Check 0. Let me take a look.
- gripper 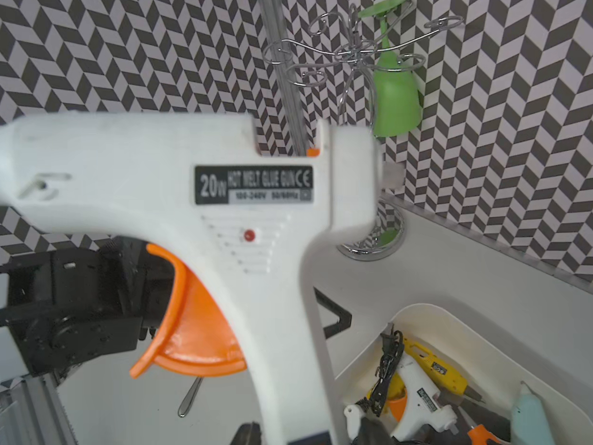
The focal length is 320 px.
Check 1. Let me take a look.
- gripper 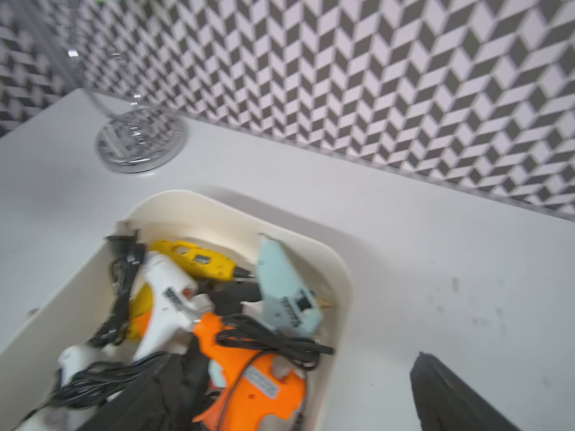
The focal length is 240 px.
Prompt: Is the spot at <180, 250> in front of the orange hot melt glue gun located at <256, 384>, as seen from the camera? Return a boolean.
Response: false

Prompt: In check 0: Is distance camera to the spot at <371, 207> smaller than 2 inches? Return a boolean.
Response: false

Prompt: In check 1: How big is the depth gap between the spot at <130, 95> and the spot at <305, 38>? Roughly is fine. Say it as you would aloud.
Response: seven inches

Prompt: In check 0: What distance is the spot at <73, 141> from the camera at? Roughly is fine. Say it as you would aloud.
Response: three inches

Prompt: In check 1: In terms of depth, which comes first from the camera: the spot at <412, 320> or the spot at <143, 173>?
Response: the spot at <412, 320>

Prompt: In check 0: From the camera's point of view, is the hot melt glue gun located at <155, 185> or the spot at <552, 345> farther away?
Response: the spot at <552, 345>

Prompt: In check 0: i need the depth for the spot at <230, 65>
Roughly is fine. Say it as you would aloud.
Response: twenty-six inches

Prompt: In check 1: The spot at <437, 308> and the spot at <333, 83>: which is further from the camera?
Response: the spot at <333, 83>

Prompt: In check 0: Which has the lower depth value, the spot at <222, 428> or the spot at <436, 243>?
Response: the spot at <222, 428>

